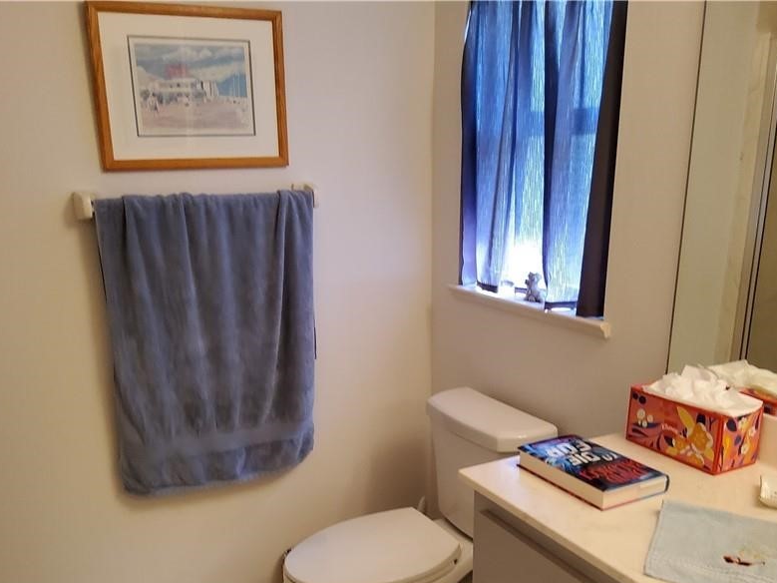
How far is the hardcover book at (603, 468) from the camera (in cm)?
144.9
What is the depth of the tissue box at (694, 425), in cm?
156.1
